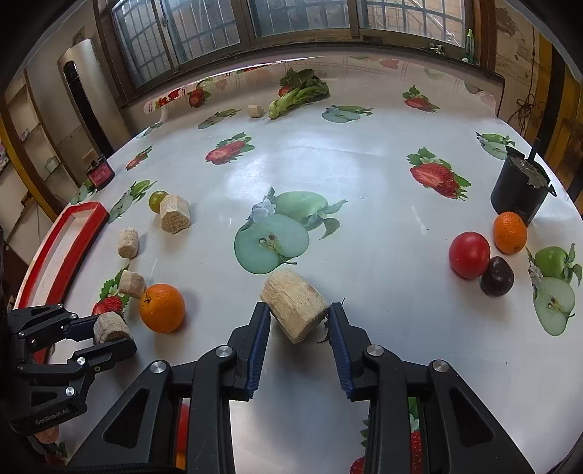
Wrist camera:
| the spot at pixel column 396, row 360 z distance from camera | 7.2 cm. |
| front-most of the spot at pixel column 219, row 262, the spot at pixel column 457, row 368 | The spot at pixel column 457, row 368. |
| far object the spot at pixel column 136, row 334 vs the spot at pixel column 210, row 226 | The spot at pixel column 210, row 226. |
| the spot at pixel column 337, row 385 or the spot at pixel column 327, row 286 nearer camera | The spot at pixel column 337, row 385. |
| the spot at pixel column 210, row 226 → the spot at pixel column 457, row 368 length | 22.1 cm. |
| measured distance the spot at pixel column 219, row 262 to the spot at pixel column 136, row 334 | 9.6 cm. |
